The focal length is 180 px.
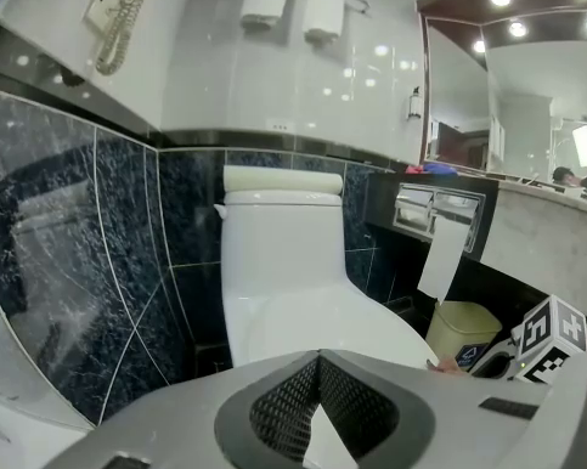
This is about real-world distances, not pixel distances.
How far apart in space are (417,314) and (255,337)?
113.7cm

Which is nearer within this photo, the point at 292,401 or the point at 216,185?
the point at 292,401

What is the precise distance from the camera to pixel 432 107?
0.75 meters

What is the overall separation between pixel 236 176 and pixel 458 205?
664 mm

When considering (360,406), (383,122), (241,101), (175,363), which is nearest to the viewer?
(360,406)

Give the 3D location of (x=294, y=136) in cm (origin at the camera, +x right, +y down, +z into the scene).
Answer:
(-0.1, -35.7, 64.1)

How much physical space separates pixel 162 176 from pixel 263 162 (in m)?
0.34

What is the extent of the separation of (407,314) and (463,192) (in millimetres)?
915

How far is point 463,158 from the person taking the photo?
71.9 cm

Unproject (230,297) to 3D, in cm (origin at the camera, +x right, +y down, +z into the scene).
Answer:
(-18.9, 18.0, 51.2)

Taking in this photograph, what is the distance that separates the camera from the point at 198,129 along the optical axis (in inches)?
21.43

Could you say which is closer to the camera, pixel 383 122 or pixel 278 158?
pixel 278 158

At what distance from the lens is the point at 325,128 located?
0.67 meters

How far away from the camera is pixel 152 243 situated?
484mm

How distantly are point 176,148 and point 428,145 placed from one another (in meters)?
1.14

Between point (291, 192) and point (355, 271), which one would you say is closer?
point (291, 192)

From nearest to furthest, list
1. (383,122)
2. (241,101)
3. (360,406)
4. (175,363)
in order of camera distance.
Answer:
(360,406)
(175,363)
(241,101)
(383,122)

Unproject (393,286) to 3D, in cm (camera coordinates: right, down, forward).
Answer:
(63.8, 32.4, 103.6)

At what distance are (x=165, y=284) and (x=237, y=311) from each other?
0.30 metres

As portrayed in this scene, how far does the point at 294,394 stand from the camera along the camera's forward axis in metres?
0.07

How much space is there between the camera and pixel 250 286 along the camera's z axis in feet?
1.68

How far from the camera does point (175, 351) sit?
0.49 m

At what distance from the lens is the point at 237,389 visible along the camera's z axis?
0.06 meters
